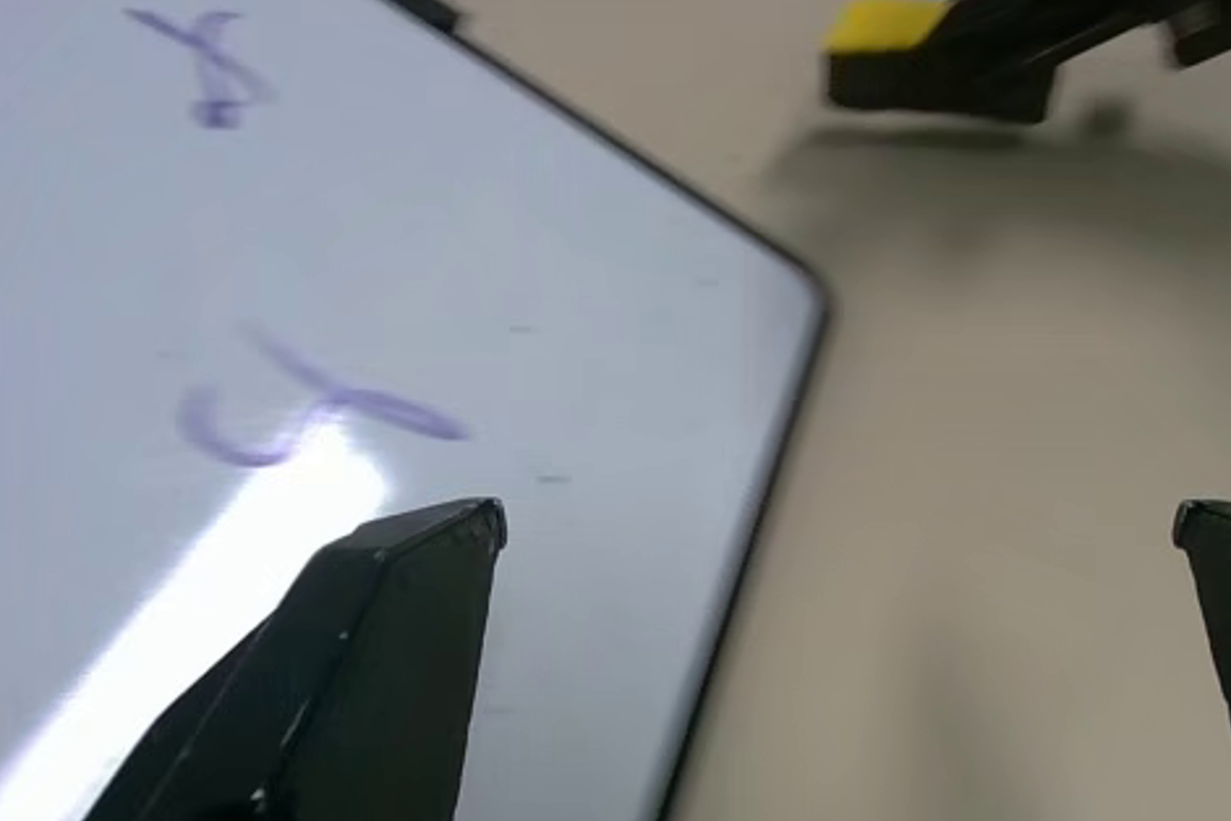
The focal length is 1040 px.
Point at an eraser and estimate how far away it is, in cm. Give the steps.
Pixel: (889, 27)
Opposite edges: (833, 27), (937, 20)
Span in the image = √((937 − 833)² + (27 − 20)²) = 104 px
Real span ≈ 3.1 cm
Distance from the camera = focal length × real span ÷ span in the image = 1040 × 3.1 ÷ 104 = 31.0 cm
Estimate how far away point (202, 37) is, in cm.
19.2
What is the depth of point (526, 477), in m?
0.18
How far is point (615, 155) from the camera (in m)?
0.23
